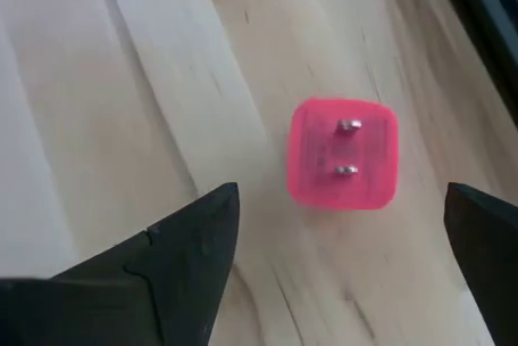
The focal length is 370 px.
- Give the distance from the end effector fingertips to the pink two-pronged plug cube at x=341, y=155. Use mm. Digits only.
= 14
